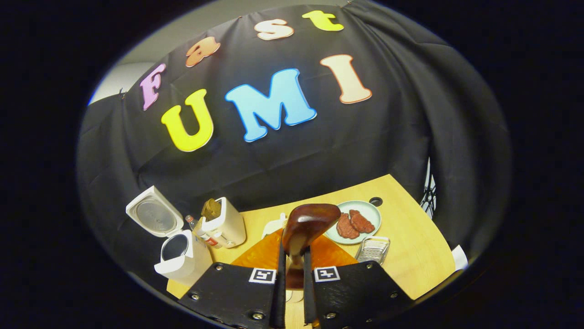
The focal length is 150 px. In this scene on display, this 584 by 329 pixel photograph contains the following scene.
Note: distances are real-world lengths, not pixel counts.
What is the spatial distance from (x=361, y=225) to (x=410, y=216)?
0.615 feet

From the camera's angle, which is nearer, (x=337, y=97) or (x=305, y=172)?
(x=337, y=97)

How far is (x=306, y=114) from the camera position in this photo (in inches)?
23.99

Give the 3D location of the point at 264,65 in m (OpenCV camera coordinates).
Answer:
(-0.127, -0.519, 0.506)

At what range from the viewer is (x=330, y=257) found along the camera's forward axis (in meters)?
0.083

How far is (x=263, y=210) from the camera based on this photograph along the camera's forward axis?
66.9 cm

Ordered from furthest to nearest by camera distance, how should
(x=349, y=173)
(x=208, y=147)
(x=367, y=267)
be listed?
(x=349, y=173) > (x=208, y=147) > (x=367, y=267)

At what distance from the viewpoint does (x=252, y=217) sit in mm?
649

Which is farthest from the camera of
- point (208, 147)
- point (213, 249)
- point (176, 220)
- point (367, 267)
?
point (208, 147)

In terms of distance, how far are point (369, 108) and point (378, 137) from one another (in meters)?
0.167

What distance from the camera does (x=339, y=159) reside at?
685 millimetres

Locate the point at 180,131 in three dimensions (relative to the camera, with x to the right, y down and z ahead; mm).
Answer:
(-573, -208, 569)

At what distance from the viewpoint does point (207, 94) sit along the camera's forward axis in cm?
53.1

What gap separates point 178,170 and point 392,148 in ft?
3.834

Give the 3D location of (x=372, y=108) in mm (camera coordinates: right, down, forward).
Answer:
(372, -313, 577)

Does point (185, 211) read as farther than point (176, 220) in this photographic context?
Yes

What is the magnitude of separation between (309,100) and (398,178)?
66.0 cm

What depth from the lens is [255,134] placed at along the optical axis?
0.632 metres

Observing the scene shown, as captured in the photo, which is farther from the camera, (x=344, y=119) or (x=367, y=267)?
(x=344, y=119)

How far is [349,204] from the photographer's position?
512mm

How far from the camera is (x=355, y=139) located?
643 millimetres

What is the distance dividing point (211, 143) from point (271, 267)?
0.697m

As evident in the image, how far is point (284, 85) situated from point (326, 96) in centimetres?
19.3
